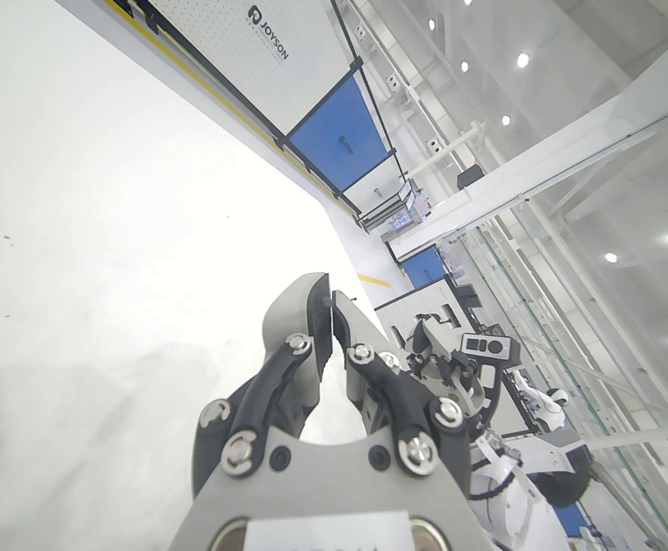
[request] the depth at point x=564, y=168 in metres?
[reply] It's 2.27 m away.
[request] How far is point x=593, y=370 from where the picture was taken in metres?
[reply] Approximately 3.41 m.
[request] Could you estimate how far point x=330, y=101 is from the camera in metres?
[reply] 1.98 m from the camera.
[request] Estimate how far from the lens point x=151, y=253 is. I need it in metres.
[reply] Around 0.20 m.
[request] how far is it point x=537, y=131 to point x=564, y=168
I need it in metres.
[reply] 1.44 m or so.
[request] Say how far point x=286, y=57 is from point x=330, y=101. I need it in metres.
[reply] It's about 0.49 m.
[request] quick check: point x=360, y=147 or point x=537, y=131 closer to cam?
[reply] Point x=360, y=147 is in front.
